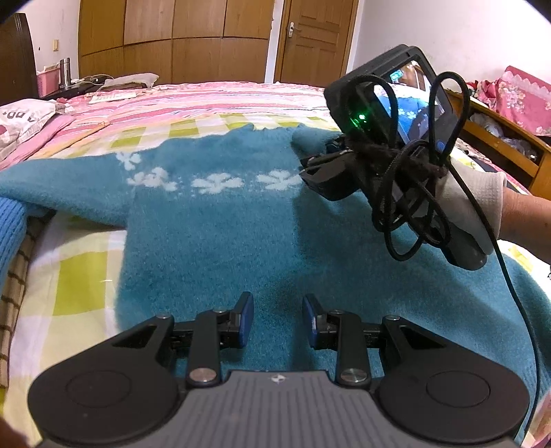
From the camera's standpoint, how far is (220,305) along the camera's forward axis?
0.16 metres

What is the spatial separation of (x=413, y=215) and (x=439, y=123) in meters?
0.07

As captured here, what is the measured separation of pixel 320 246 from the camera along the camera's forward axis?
8.38 inches

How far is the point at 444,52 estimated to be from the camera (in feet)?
4.58

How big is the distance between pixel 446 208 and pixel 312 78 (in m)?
3.05

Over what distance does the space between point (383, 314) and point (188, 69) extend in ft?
7.37

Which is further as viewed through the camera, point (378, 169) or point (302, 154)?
point (302, 154)

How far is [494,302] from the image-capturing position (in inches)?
7.34

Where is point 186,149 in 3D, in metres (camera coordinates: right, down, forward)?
(-0.121, -0.121, 0.314)

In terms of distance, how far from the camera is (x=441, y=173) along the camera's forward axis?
12.3 cm

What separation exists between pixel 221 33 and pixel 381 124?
2226mm

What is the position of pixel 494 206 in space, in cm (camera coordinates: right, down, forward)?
(15.1, -2.3, 13.1)

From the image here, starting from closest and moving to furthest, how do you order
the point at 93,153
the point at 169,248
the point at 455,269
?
the point at 169,248 → the point at 455,269 → the point at 93,153

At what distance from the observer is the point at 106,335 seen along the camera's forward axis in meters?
0.14

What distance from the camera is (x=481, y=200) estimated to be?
136 mm

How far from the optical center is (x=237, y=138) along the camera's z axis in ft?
1.19

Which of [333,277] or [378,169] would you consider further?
[333,277]
